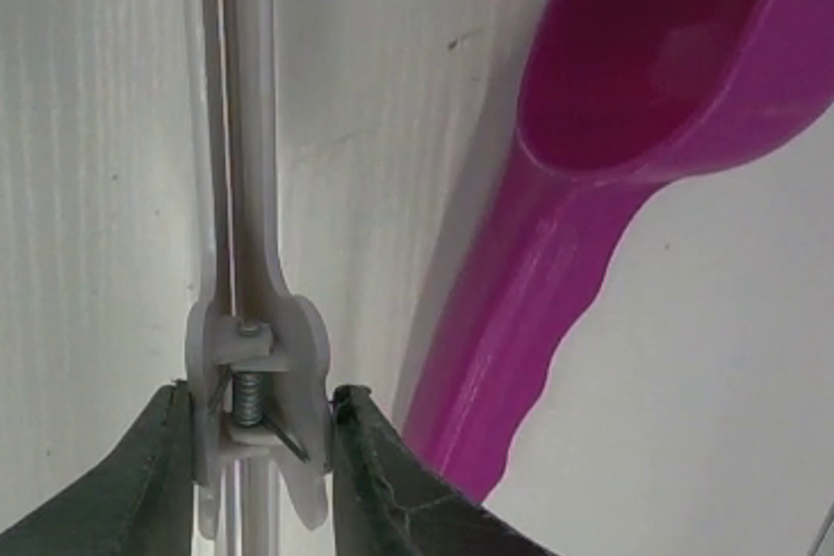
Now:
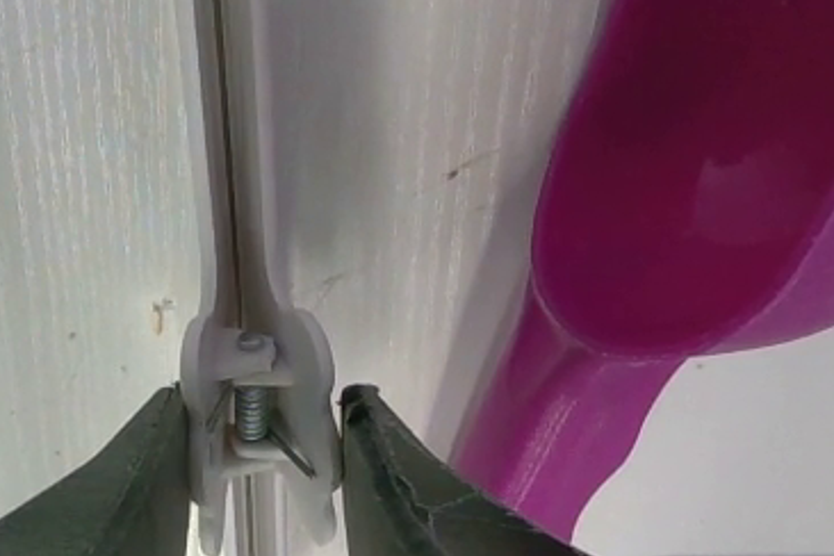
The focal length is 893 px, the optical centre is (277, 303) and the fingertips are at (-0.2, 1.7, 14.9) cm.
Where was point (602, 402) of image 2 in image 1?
[574, 234]
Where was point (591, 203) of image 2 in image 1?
[570, 66]
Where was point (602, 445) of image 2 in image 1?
[573, 278]
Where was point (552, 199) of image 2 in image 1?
[537, 66]
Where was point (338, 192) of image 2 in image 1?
[350, 57]
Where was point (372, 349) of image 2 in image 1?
[376, 208]
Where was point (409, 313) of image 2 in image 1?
[410, 173]
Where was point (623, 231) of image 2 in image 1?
[596, 83]
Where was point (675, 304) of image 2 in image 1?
[635, 130]
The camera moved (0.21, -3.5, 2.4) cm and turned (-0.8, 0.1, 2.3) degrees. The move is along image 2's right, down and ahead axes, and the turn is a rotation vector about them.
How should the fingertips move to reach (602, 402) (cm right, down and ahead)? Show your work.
Match in image 1: (574, 234)
Lens distortion: small
Corrected for the turn = (574, 234) rotated by (0.8, -0.1, -2.3) degrees = (569, 210)
Parallax in y = 210 - 402 = -192 px
Pixels from centre = 210 - 303 = -93 px
Depth = (focal length * move down - pixels from centre * move ahead) / parallax = (893 * (-3.5) - (-93) * 2.4) / (-192) = (-3125.5 - (-223.2)) / (-192) = -2902.3 / (-192) = 15.1 cm
Right of the camera = (x - centre x) * depth / focal length = (602 - 277) * 15.1 / 893 = 5.5 cm
Down from the camera = (y - centre y) * depth / focal length = (402 - 303) * 15.1 / 893 = 1.7 cm
From the fingertips = (right, down, depth) - fingertips = (5.5, 1.7, 15.1) - (-0.2, 1.7, 14.9) = (5.7, 0.0, 0.2) cm
Between the fingers? no
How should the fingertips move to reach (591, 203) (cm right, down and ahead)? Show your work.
Match in image 1: (570, 66)
Lens distortion: small
Corrected for the turn = (570, 66) rotated by (0.8, -0.1, -2.3) degrees = (559, 41)
Parallax in y = 41 - 203 = -162 px
Pixels from centre = 41 - 303 = -262 px
Depth = (focal length * move down - pixels from centre * move ahead) / parallax = (893 * (-3.5) - (-262) * 2.4) / (-162) = (-3125.5 - (-628.8)) / (-162) = -2496.7 / (-162) = 15.4 cm
Right of the camera = (x - centre x) * depth / focal length = (591 - 277) * 15.4 / 893 = 5.4 cm
Down from the camera = (y - centre y) * depth / focal length = (203 - 303) * 15.4 / 893 = -1.7 cm
From the fingertips = (right, down, depth) - fingertips = (5.4, -1.7, 15.4) - (-0.2, 1.7, 14.9) = (5.6, -3.4, 0.5) cm
Between the fingers? no
